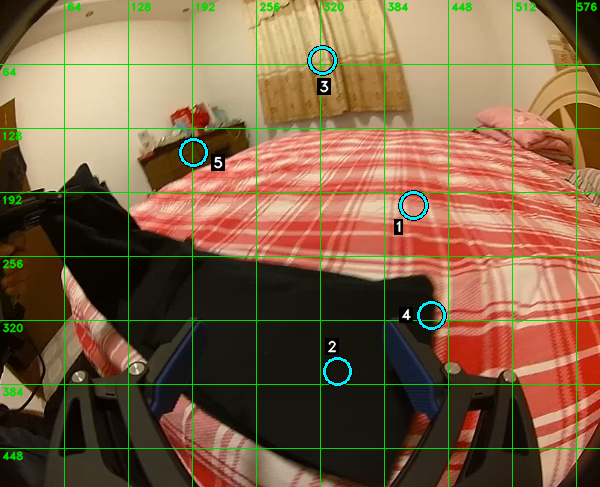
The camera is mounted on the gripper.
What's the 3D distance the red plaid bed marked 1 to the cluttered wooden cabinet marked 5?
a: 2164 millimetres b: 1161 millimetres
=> a
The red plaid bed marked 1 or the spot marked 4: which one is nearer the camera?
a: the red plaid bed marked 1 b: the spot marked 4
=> b
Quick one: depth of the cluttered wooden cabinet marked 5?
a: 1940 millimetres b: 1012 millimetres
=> a
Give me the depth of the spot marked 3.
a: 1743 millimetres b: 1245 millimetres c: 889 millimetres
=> a
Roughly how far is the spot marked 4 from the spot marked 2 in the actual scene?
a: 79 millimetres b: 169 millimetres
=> a
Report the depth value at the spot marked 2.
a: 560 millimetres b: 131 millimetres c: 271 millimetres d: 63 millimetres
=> b
